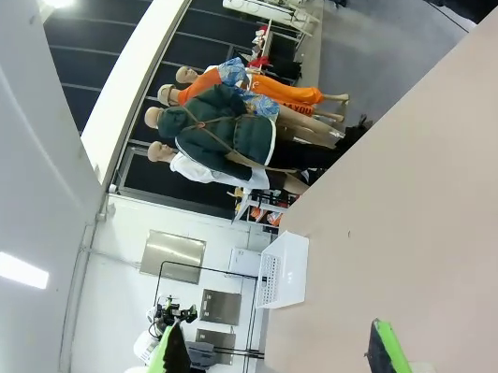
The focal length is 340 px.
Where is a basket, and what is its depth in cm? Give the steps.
Location: (285, 268)
Edges: (279, 308), (285, 232)
Span in the image = sqrt((285 - 279)^2 + (308 - 232)^2) = 76 px
Physical span: about 25.2 cm
Distance from the camera = focal length * physical span / span in the image = 340 * 25.2 / 76 = 112.7 cm
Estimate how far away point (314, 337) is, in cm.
82.8
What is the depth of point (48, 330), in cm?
291.2
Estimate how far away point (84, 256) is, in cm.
376.1
